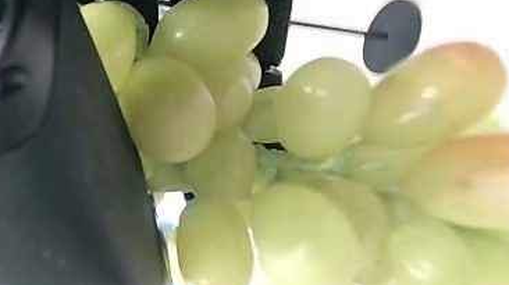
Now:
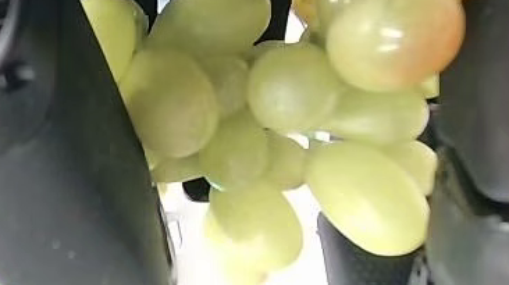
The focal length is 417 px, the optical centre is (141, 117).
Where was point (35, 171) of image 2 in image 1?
moved
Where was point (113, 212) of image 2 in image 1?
on the gripper
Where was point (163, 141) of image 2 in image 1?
moved
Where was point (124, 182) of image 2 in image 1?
on the gripper
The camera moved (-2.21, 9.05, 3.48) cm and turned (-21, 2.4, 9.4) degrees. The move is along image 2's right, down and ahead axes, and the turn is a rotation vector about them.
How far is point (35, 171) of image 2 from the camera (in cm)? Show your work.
Match in image 1: it moved, so can't triangulate
Estimated depth ≈ 6.2 cm
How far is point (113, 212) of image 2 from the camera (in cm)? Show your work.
Match in image 1: it moves with the camera, so can't triangulate
Estimated depth ≈ 7.3 cm
